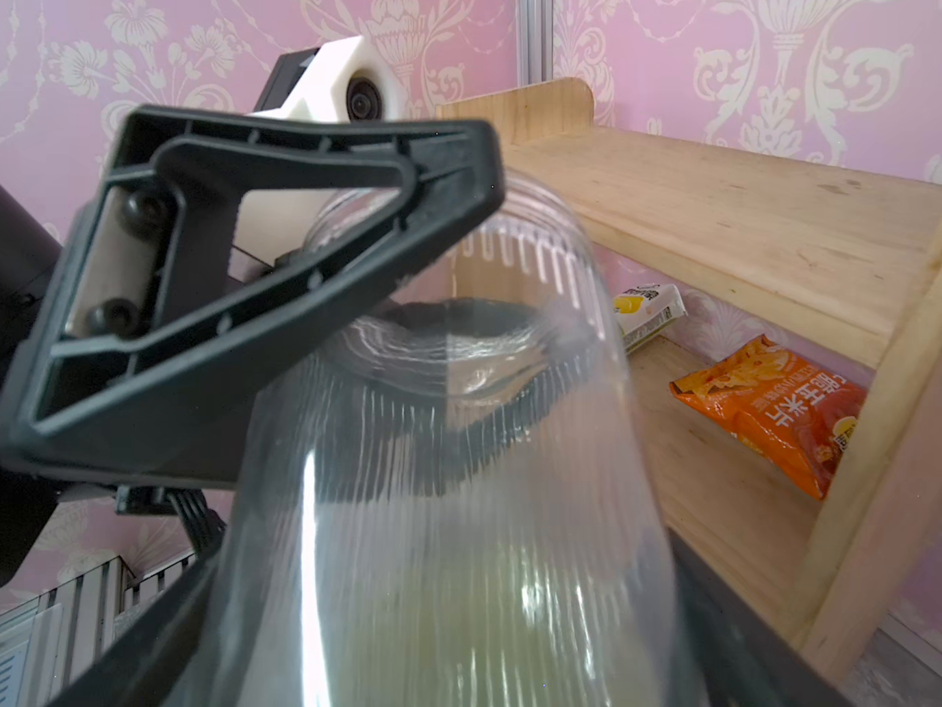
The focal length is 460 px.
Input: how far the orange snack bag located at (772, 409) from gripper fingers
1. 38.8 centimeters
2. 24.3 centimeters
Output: 1. 38.8 centimeters
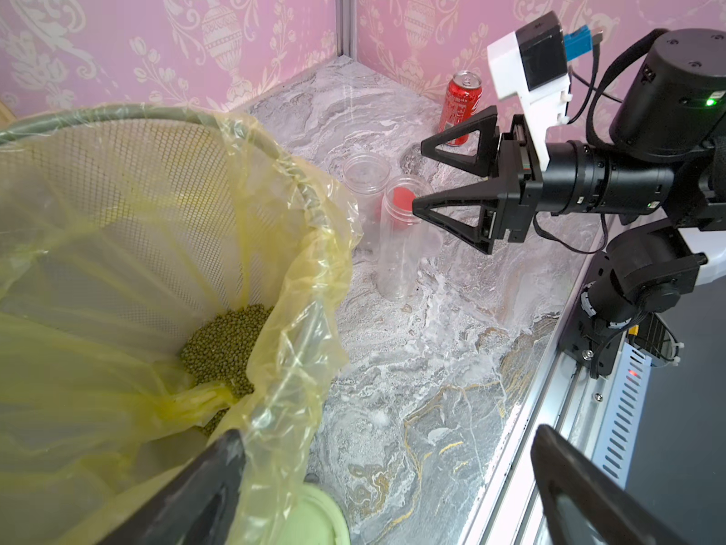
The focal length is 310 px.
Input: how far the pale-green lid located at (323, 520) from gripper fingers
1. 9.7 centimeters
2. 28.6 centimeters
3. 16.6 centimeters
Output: 3. 16.6 centimeters
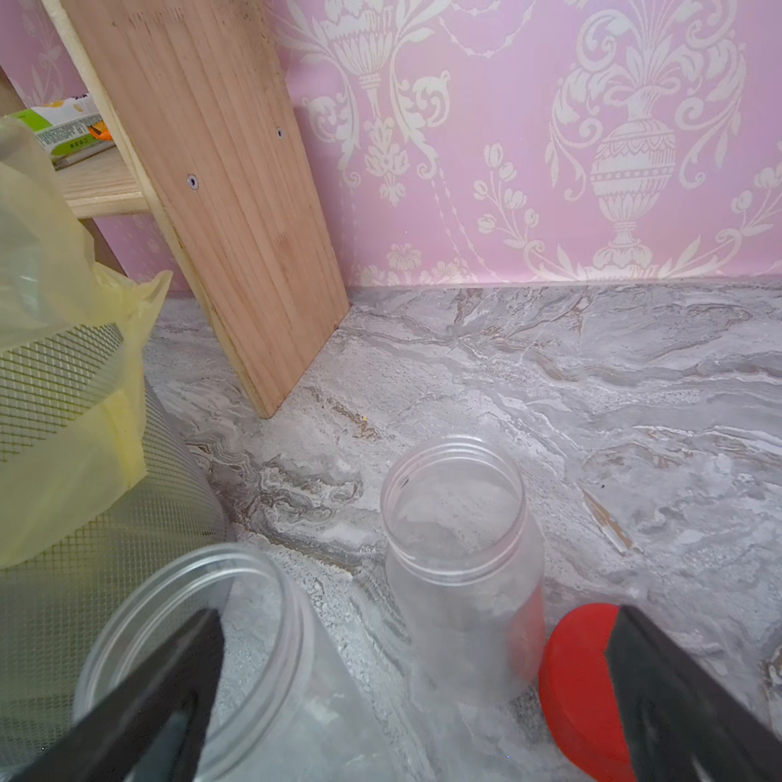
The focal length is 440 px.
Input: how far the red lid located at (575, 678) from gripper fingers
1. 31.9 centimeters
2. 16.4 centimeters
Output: 2. 16.4 centimeters
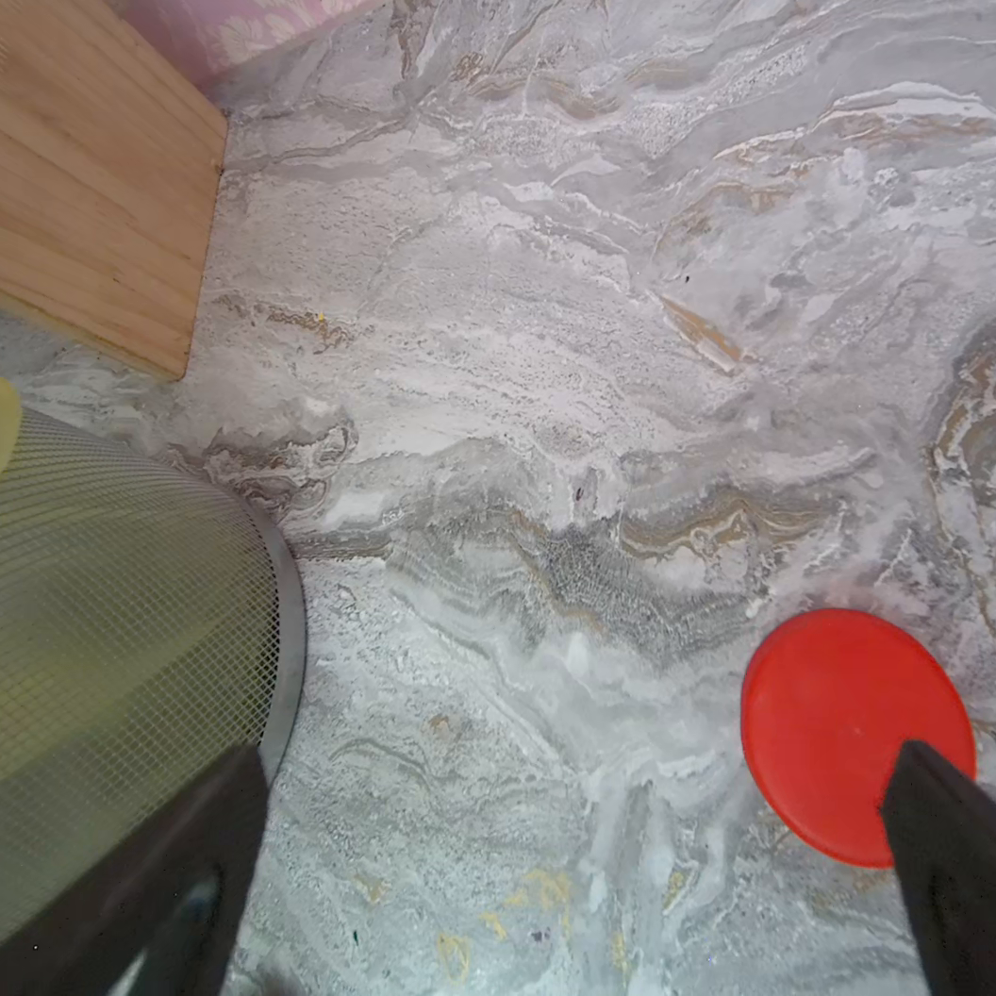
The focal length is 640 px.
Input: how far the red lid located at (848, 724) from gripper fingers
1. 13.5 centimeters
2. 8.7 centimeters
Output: 1. 13.5 centimeters
